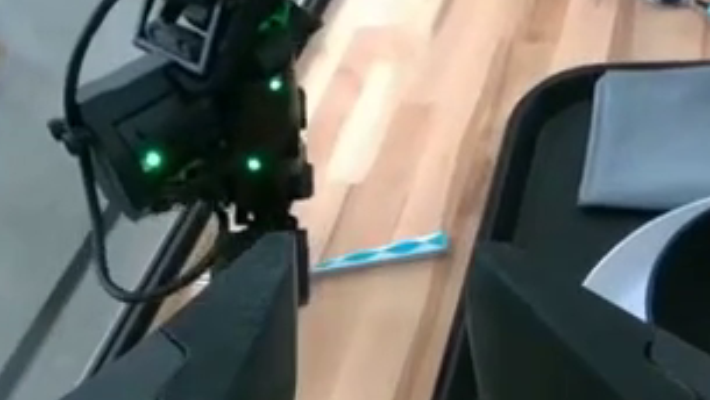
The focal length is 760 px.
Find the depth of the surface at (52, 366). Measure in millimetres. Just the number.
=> 1846
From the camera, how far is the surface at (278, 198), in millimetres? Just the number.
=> 478
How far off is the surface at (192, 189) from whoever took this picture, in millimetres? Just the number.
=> 436
